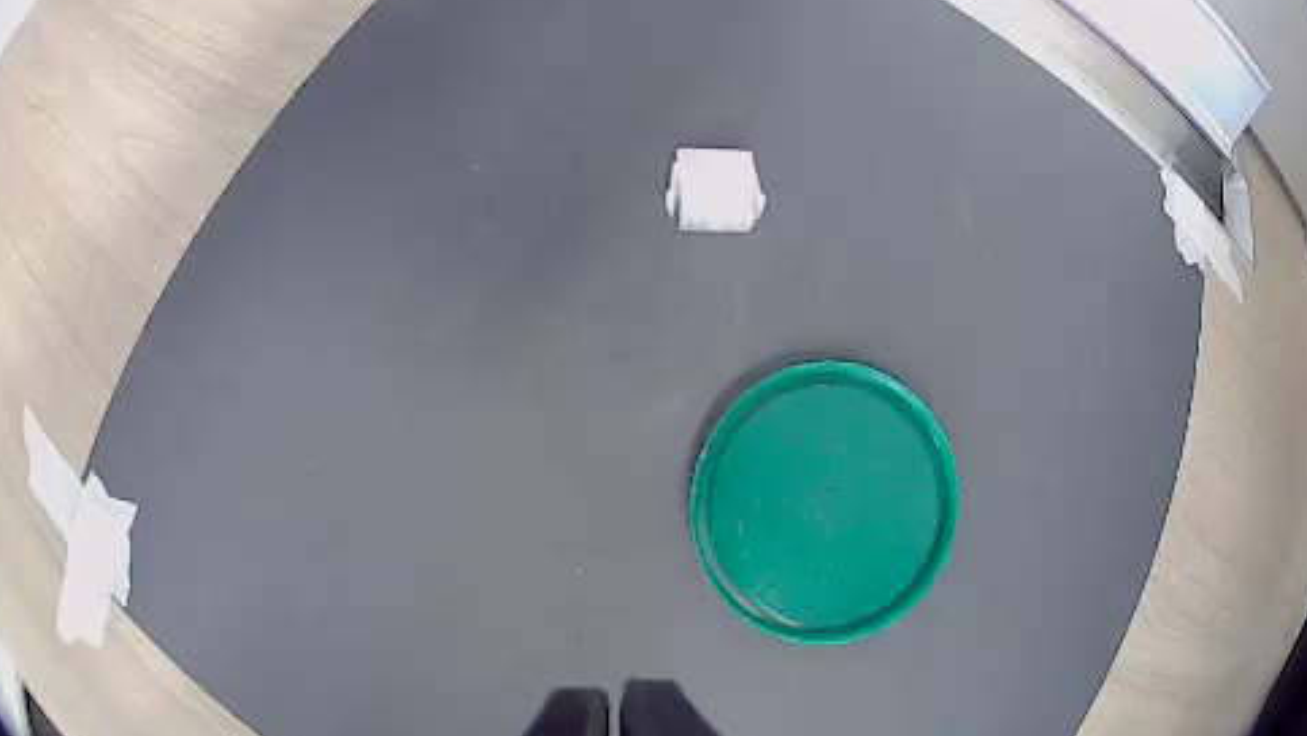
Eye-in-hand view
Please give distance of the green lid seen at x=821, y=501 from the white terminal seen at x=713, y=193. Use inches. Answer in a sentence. distance from the green lid seen at x=821, y=501 to the white terminal seen at x=713, y=193 is roughly 4.0 in
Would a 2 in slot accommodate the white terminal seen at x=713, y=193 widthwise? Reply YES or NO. YES
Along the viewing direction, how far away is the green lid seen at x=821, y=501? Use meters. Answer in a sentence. The z-distance from the camera to the green lid seen at x=821, y=501 is 0.217 m.
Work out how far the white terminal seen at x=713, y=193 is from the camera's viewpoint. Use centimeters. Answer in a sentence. In this image, the depth of the white terminal seen at x=713, y=193 is roughly 23.8 cm.
